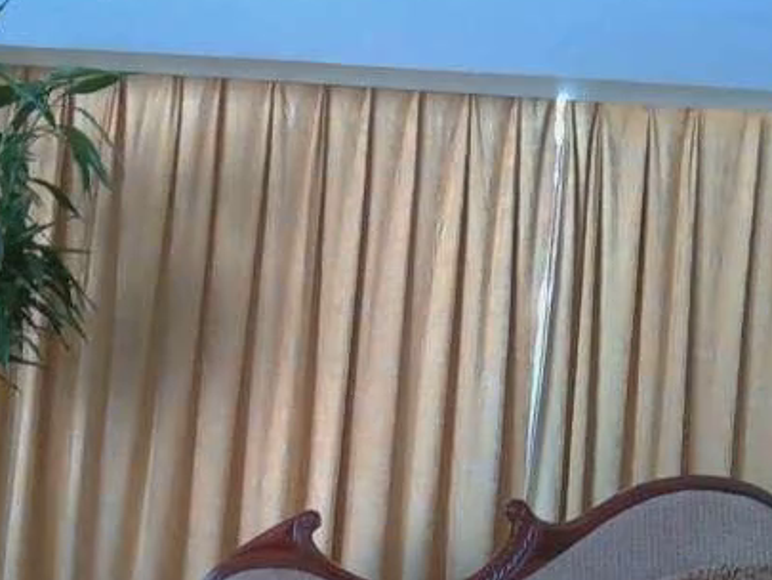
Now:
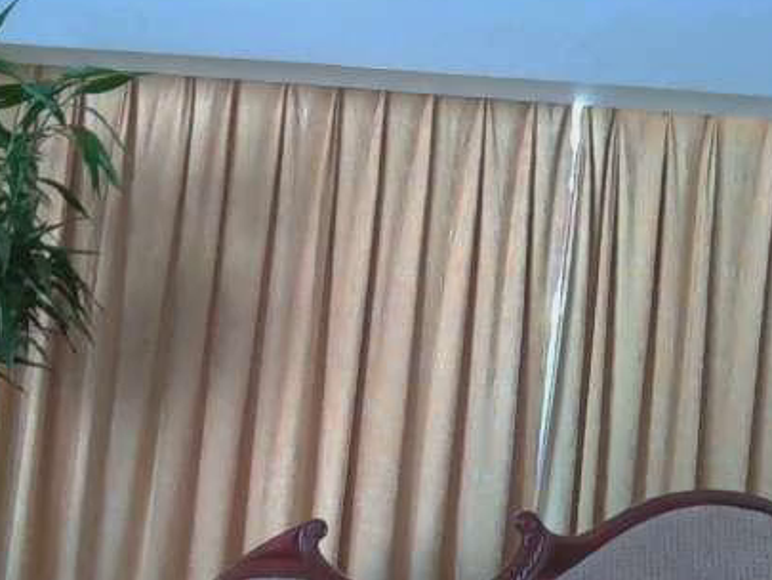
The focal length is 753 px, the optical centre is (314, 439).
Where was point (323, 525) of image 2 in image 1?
[316, 517]
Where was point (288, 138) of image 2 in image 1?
[276, 135]
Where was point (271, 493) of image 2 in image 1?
[265, 486]
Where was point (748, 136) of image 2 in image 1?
[728, 128]
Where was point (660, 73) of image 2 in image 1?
[641, 67]
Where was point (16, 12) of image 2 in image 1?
[5, 13]
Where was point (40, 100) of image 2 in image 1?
[31, 100]
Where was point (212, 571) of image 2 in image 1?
[208, 564]
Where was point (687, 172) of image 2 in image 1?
[669, 165]
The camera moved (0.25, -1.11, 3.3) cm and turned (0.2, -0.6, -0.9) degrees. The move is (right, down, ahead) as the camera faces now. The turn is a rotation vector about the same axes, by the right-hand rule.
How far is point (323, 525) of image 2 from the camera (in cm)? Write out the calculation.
In image 1: (316, 517)
Lens distortion: small
Without the rotation = (316, 517) rotated by (-0.2, 0.6, 0.9) degrees = (323, 520)
Parallax in y = 520 - 525 = -5 px, too small to triangulate
Depth ≈ 201.0 cm
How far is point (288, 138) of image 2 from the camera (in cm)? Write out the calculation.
In image 1: (276, 135)
Lens distortion: small
Without the rotation = (276, 135) rotated by (-0.2, 0.6, 0.9) degrees = (289, 138)
Parallax in x = 289 - 288 = 1 px, too small to triangulate
Depth ≈ 259.0 cm
